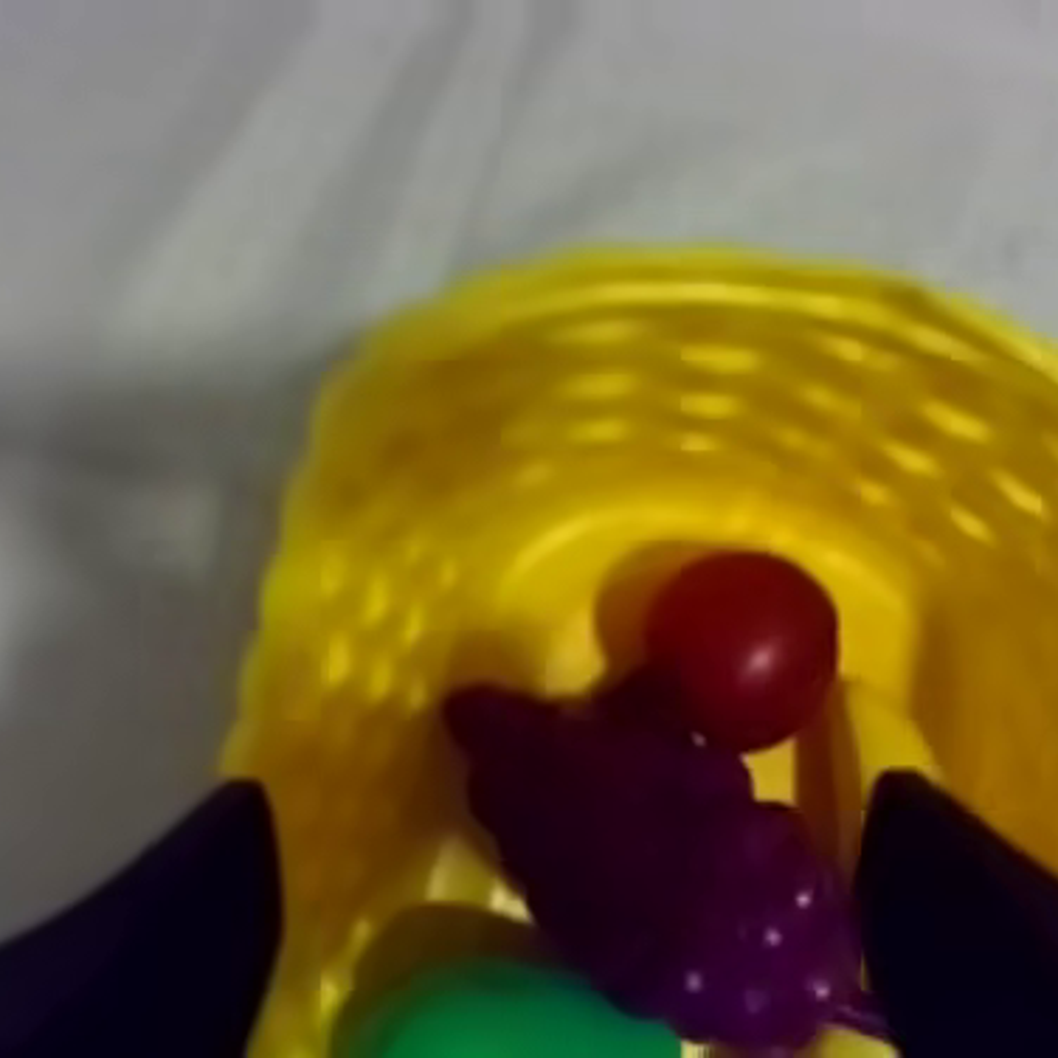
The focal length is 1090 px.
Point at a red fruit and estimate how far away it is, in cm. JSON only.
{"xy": [741, 642], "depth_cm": 26.0}
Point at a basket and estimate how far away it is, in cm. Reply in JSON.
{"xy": [1008, 507], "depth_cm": 23.8}
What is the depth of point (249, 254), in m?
0.316
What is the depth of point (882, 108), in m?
0.324
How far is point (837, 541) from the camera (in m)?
0.287
